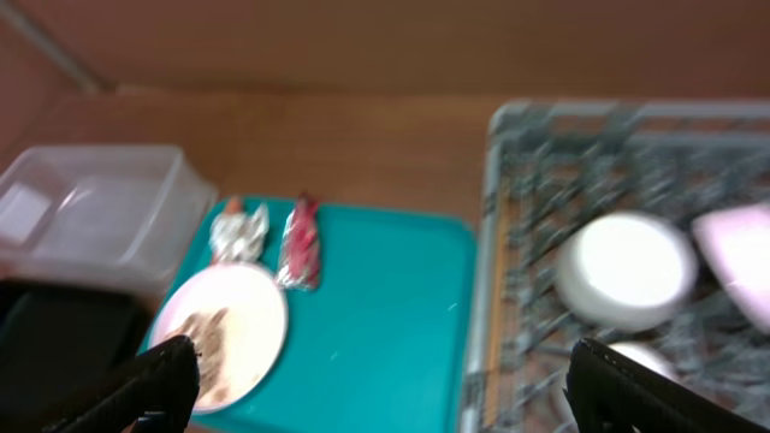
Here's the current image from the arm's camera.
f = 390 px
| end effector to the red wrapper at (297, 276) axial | 14 inches. |
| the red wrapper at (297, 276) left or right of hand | Left. |
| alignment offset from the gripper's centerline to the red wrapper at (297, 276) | 4 inches left, then 8 inches down. |
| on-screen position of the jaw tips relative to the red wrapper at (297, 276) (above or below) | Below. |
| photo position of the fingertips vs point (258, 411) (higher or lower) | Higher. |
